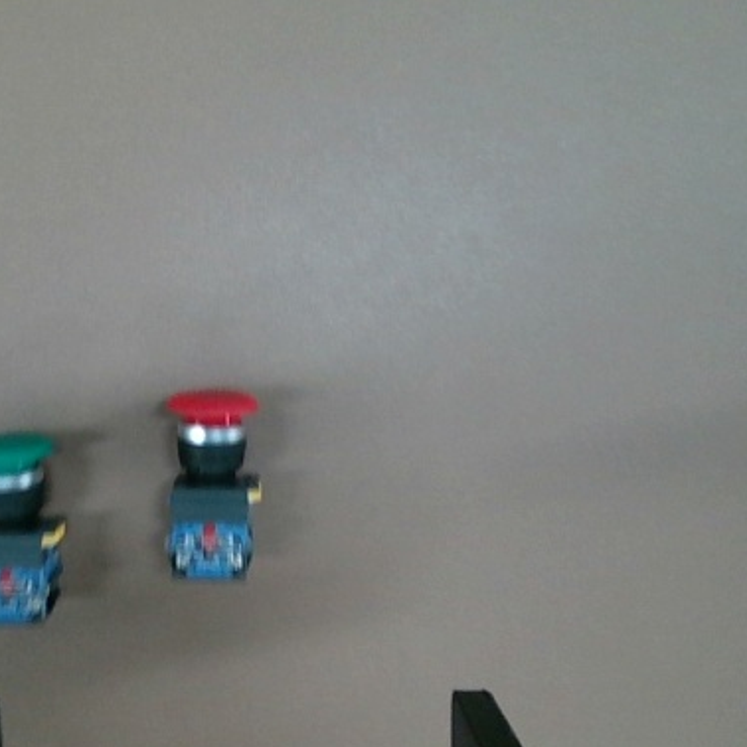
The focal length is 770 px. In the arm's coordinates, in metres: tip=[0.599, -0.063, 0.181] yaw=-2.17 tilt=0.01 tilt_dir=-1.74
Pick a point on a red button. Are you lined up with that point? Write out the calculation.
Red button: pixel (208, 483)
Spot straight below the gripper: (243, 526)
Error right in the image ≈ -0.015 m
Error up in the image ≈ 0.018 m
Image right, in the arm's axes = (cos(yaw), sin(yaw)) = (cos(-2.17), sin(-2.17)) = (-0.564, -0.826)
Image up, in the arm's axes = (-sin(yaw), cos(yaw)) = (0.826, -0.564)
Move = error right · image right + error up · image up = -0.015 · (-0.564, -0.826) + 0.018 · (0.826, -0.564) = (0.023, 0.002) m
Goal = tip + move = (0.599, -0.063) + (0.023, 0.002) = (0.622, -0.061) m
Length of the move = √(0.023² + 0.002²) = 0.023 m
Lined up (within 0.02 m)? 0.023 ≥ 0.02, so no
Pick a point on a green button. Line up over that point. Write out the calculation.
Green button: pixel (10, 522)
Spot straight below the gripper: (243, 526)
Error right in the image ≈ -0.100 m
Error up in the image ≈ 0.002 m
Image right, in the arm's axes = (cos(yaw), sin(yaw)) = (cos(-2.17), sin(-2.17)) = (-0.564, -0.826)
Image up, in the arm's axes = (-sin(yaw), cos(yaw)) = (0.826, -0.564)
Move = error right · image right + error up · image up = -0.100 · (-0.564, -0.826) + 0.002 · (0.826, -0.564) = (0.058, 0.081) m
Goal = tip + move = (0.599, -0.063) + (0.058, 0.081) = (0.657, 0.018) m
Length of the move = √(0.058² + 0.081²) = 0.100 m
Lined up before the move (within 0.02 m)? 0.100 ≥ 0.02, so no
